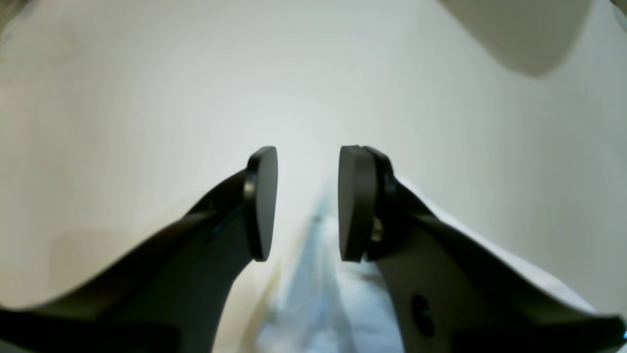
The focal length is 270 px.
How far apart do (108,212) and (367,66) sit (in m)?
0.262

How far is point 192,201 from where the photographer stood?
209 millimetres

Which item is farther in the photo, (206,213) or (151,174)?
(151,174)

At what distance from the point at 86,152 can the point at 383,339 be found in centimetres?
27.1

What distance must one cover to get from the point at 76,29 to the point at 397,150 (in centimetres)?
33.2

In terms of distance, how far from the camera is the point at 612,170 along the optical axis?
260 mm

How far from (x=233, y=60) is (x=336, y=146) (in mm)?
134

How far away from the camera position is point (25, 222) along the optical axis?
0.625ft

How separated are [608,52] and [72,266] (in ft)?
1.937

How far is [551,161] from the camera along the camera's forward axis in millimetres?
256

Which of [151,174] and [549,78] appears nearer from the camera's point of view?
[151,174]

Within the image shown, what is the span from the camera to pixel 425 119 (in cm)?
25.8

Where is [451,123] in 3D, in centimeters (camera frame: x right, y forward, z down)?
(13.0, 26.0, -5.5)

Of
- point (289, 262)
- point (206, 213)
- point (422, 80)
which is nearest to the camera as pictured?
point (206, 213)

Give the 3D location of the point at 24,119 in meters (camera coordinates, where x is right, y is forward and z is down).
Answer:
(-0.247, 0.218, -0.050)

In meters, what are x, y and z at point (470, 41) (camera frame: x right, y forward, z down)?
(0.173, 0.300, -0.157)

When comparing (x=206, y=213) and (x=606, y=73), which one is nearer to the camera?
(x=206, y=213)

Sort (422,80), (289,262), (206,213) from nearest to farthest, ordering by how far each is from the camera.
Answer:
(206,213) < (289,262) < (422,80)

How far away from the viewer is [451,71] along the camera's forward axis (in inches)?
11.11

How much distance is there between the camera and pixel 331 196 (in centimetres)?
22.2

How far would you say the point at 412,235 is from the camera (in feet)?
0.245

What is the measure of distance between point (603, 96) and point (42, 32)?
592 millimetres

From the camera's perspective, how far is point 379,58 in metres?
0.279
